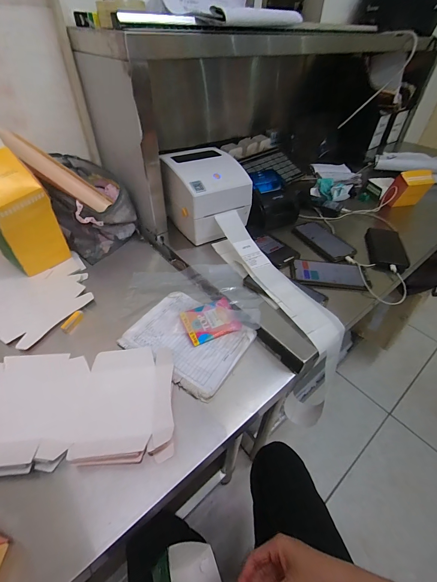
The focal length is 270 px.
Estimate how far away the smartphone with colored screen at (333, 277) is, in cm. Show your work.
Opposite edges: (290, 271), (366, 279)
Actual span ≈ 17.3 cm
Apparent span = √((366 - 290)² + (279 - 271)²) = 76 px
Distance from the camera = focal length · actual span / apparent span = 270 · 17.3 / 76 = 61.5 cm
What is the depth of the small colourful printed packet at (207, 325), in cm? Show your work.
Opposite edges: (185, 331), (234, 312)
Actual span ≈ 10.5 cm
Apparent span = √((234 - 185)² + (331 - 312)²) = 53 px
Distance from the camera = focal length · actual span / apparent span = 270 · 10.5 / 53 = 53.5 cm
